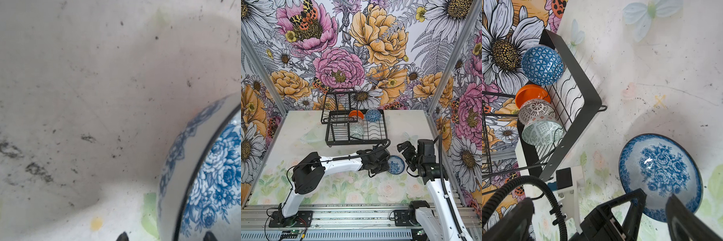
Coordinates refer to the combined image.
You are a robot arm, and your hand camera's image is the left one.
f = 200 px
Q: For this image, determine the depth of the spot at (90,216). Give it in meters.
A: 0.117 meters
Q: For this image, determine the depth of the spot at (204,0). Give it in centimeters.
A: 11.7 centimeters
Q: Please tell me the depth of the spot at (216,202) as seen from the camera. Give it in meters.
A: 0.136 meters
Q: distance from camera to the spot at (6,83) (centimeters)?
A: 9.5 centimeters
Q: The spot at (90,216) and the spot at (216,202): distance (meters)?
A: 0.092 meters
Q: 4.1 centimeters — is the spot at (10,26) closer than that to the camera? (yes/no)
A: No
